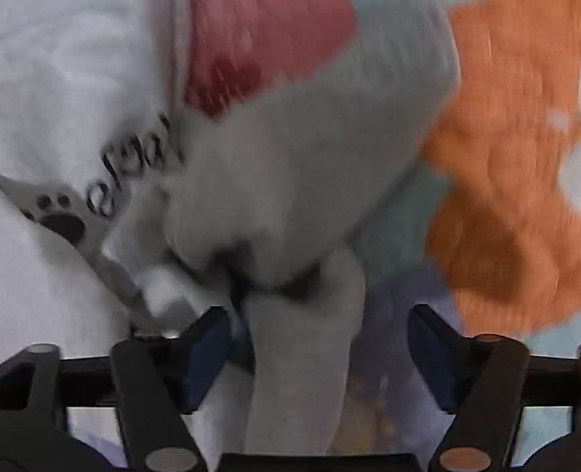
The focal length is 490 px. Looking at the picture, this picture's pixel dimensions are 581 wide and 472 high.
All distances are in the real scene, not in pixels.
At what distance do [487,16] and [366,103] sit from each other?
4.8 cm

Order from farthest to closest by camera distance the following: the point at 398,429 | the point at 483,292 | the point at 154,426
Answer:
1. the point at 398,429
2. the point at 483,292
3. the point at 154,426

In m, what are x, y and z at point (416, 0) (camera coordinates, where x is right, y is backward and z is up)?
(0.040, -0.146, 0.076)

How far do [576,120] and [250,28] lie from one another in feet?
0.428

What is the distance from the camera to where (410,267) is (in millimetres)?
171

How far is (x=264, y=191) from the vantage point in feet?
0.497

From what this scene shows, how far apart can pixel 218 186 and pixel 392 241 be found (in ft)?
0.209

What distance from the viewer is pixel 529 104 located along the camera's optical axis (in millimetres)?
134

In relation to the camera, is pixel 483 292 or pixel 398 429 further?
pixel 398 429

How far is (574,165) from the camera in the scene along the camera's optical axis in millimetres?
130

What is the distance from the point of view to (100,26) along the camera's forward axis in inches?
7.57

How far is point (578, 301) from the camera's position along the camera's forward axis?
136 mm

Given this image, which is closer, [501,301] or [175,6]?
[501,301]

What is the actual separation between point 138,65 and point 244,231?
94mm

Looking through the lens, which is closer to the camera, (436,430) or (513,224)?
(513,224)

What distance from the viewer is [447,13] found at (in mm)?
143

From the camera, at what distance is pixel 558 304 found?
14.1 centimetres

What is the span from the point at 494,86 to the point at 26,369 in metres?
0.144

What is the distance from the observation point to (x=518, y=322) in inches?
5.91

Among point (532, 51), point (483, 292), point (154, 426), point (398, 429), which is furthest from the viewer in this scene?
point (398, 429)

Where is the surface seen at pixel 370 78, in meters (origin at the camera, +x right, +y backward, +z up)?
(0.024, -0.148, 0.048)

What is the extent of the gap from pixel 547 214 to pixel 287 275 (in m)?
0.085

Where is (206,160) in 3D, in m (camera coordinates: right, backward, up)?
(-0.026, -0.152, 0.023)
